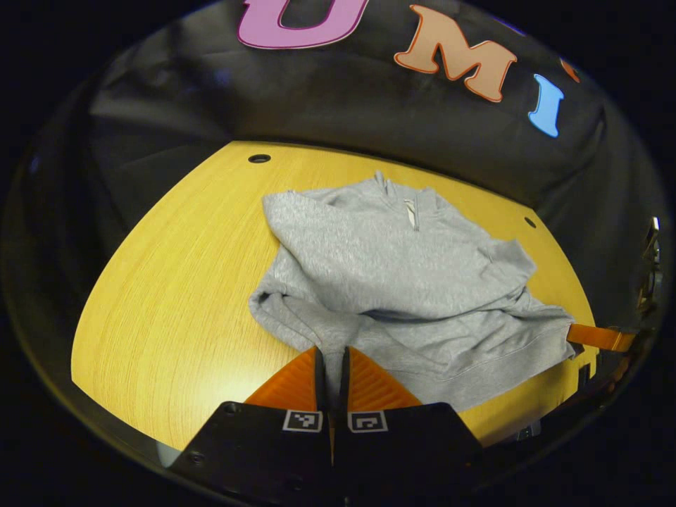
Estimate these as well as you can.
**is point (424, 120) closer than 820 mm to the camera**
Yes.

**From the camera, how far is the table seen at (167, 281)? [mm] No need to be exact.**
Roughly 218 mm from the viewpoint.

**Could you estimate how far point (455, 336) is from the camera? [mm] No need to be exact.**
I'd estimate 225 mm.

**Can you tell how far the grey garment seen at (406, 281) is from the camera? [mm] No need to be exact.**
I'd say 257 mm.

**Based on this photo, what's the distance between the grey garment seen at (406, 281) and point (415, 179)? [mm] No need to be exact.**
The distance is about 367 mm.

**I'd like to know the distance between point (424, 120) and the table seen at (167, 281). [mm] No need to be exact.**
Just about 580 mm.

